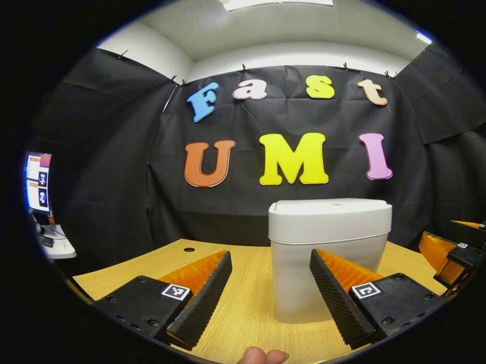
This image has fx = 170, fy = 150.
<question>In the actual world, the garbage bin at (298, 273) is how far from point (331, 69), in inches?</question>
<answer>Approximately 51.0 inches</answer>
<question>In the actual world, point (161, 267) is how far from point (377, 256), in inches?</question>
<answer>Approximately 22.7 inches</answer>
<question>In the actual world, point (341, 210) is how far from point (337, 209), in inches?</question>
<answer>Approximately 0.2 inches</answer>
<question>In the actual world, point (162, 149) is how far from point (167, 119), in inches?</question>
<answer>Approximately 10.0 inches</answer>
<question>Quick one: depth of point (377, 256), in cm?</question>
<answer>Approximately 15.3 centimetres</answer>
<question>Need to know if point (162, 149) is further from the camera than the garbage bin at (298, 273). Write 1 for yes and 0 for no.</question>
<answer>1</answer>
